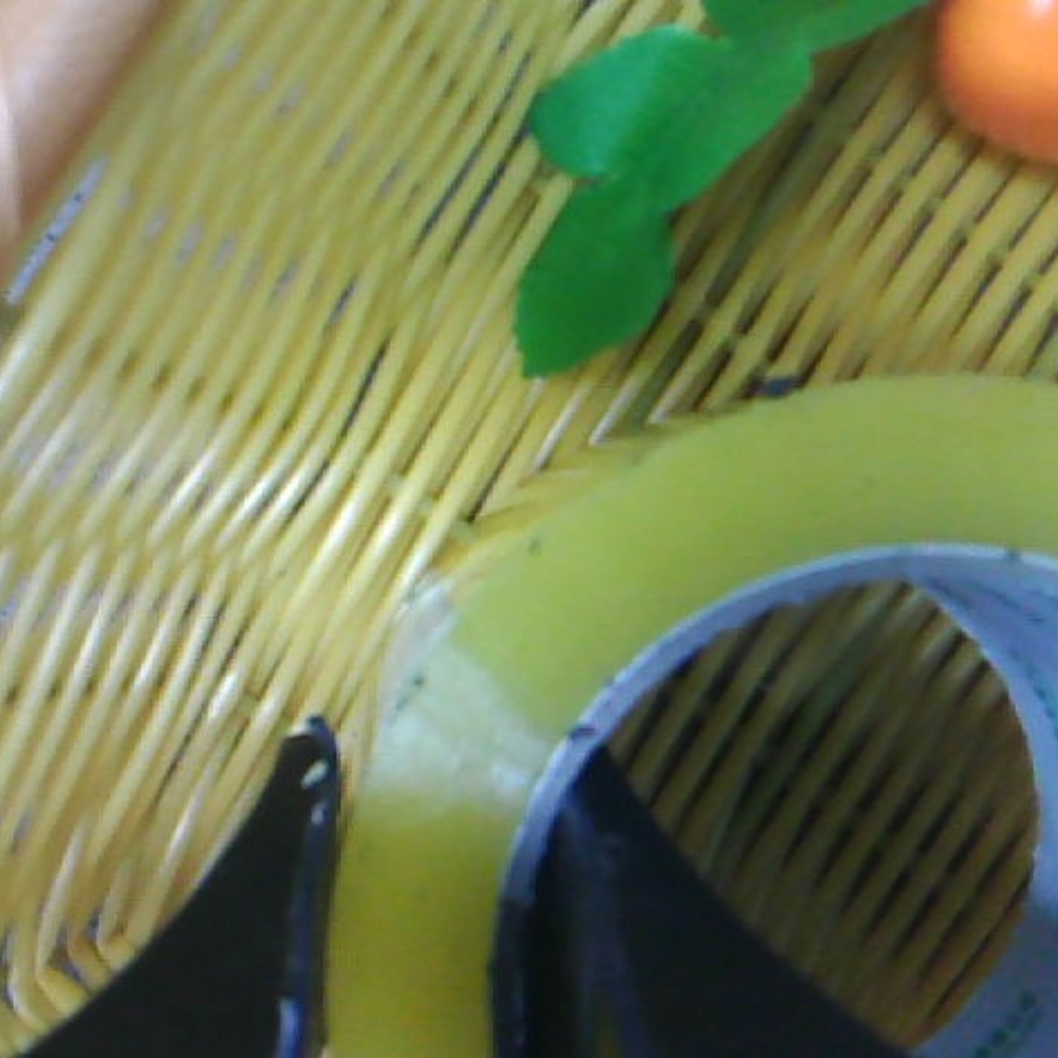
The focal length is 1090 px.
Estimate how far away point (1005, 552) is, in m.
0.084
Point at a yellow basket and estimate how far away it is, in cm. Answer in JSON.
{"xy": [249, 409], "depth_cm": 12.6}
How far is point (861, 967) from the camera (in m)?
0.157
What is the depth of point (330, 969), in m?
0.086
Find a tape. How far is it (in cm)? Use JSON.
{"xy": [967, 487], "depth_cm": 8.4}
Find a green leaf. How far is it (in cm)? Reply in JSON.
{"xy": [599, 281], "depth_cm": 13.1}
